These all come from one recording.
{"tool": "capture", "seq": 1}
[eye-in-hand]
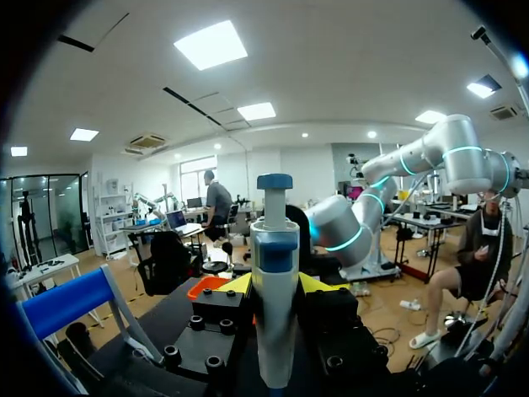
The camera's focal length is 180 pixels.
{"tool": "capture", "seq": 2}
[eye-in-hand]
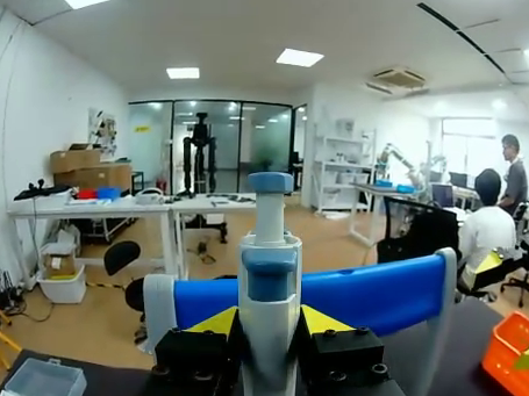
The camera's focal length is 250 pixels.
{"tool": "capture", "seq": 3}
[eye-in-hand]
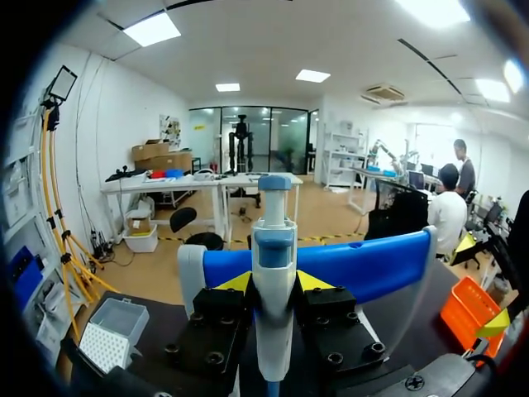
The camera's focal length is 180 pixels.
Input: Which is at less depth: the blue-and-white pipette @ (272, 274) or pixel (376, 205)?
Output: The blue-and-white pipette @ (272, 274)
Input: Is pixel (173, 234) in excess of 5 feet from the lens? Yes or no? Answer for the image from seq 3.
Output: Yes
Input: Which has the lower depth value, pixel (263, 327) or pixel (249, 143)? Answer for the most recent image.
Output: Pixel (263, 327)
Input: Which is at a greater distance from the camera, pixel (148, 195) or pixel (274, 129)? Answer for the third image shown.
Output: Pixel (274, 129)
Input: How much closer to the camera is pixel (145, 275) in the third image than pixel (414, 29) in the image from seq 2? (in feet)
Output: 1.7 feet
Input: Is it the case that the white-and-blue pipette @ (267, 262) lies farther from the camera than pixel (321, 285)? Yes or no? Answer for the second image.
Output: No
